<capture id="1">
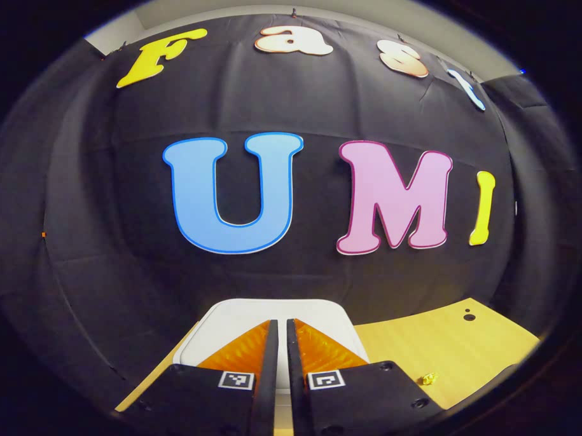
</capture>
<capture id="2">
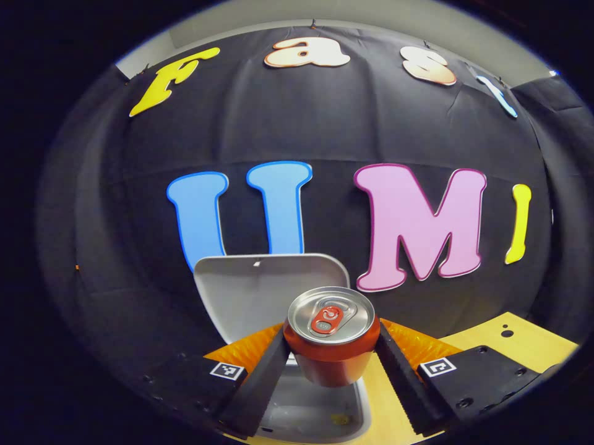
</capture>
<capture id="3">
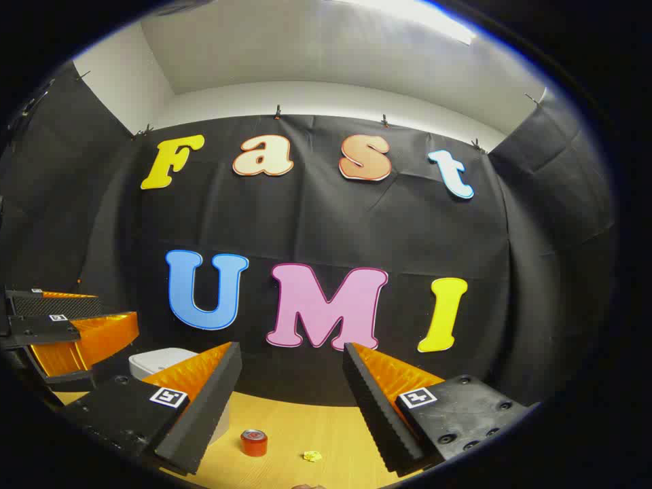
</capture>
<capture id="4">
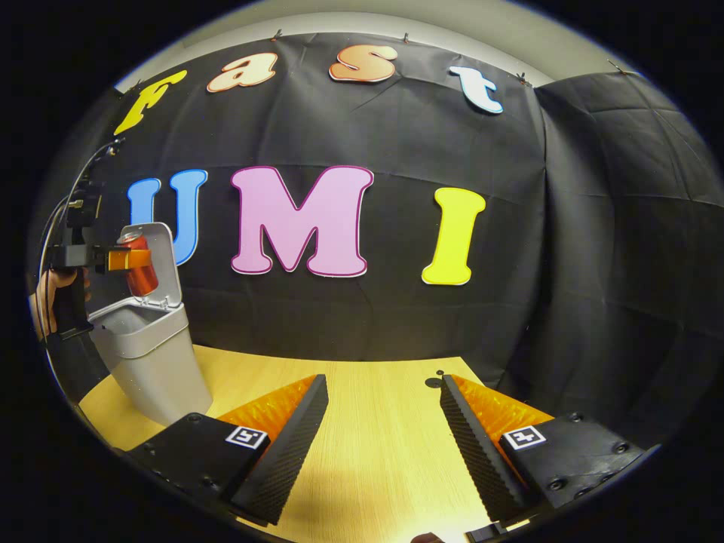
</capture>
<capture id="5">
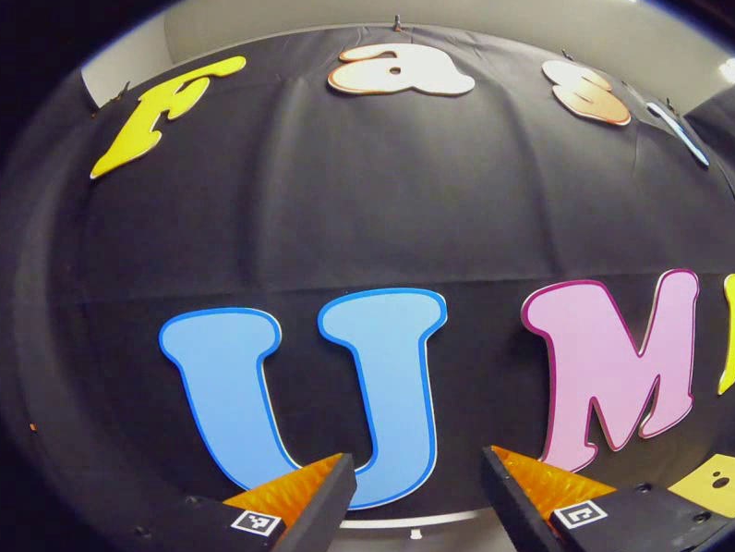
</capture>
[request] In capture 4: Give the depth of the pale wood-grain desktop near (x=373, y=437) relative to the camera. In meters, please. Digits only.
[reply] 0.390
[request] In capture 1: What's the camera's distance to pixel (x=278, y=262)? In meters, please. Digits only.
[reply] 0.500
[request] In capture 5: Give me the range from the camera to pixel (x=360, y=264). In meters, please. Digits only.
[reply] 0.304
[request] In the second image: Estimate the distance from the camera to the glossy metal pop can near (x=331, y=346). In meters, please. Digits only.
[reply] 0.090
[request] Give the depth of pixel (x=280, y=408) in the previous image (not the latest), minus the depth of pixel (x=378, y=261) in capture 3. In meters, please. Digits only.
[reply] -0.573
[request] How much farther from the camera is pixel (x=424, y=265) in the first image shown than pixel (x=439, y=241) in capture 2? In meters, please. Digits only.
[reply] 0.156
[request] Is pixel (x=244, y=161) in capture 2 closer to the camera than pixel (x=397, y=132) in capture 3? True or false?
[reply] true
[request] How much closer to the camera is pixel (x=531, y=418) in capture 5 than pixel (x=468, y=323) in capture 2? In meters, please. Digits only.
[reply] 0.138
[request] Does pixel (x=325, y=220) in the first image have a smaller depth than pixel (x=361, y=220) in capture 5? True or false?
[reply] false
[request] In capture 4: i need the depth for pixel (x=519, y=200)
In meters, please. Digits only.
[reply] 0.625
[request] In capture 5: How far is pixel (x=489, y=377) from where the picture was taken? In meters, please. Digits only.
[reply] 0.275
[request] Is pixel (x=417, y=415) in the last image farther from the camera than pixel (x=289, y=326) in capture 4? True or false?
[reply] false
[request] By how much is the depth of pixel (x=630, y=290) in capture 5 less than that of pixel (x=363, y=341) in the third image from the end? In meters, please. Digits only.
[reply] 0.331
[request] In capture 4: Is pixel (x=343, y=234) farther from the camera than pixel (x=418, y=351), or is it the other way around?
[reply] pixel (x=418, y=351)
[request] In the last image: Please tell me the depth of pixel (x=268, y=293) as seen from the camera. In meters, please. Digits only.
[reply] 0.303
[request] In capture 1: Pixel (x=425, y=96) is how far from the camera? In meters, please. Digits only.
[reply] 0.408
